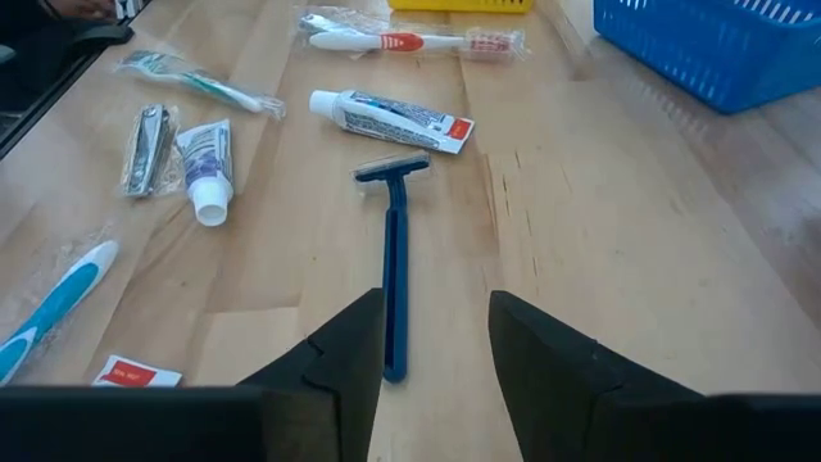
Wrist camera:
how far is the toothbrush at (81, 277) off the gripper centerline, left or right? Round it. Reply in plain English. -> To line the gripper up with the toothbrush at (81, 277), it needs to move 7 inches to the left.
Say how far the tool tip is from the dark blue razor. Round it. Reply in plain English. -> From the end effector fingertips to the dark blue razor it is 5 inches.
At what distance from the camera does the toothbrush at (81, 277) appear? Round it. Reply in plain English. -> The toothbrush at (81, 277) lies at roughly 8 inches from the camera.
